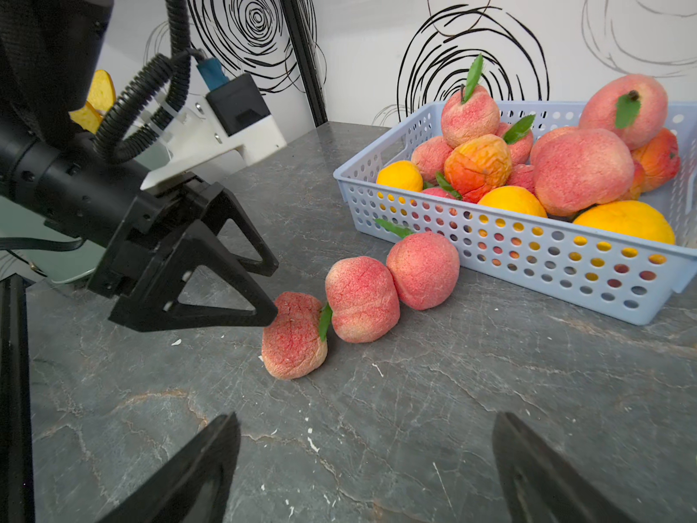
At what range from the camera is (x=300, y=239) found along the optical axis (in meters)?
0.433

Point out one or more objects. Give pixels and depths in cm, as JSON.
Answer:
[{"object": "basket", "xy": [545, 263], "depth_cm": 24.3}]

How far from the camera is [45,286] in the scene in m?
0.509

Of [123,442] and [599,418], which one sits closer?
[599,418]

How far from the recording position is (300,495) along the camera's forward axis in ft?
0.673

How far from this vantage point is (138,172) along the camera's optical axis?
0.194 metres

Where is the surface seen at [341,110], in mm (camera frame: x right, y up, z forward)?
(-17, 394, 821)

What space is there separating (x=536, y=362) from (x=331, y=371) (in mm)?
171

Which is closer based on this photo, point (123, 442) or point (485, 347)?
point (485, 347)

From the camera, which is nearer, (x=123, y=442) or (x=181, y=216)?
(x=181, y=216)

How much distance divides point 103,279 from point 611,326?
36.3 cm

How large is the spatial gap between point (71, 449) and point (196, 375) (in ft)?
0.365

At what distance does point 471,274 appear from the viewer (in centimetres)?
30.4

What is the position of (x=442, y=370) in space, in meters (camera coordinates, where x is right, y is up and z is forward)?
(0.079, -0.085, 0.241)

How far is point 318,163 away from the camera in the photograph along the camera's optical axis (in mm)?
625

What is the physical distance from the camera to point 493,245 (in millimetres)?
267

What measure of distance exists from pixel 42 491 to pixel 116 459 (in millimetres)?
59

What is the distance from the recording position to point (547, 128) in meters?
0.385
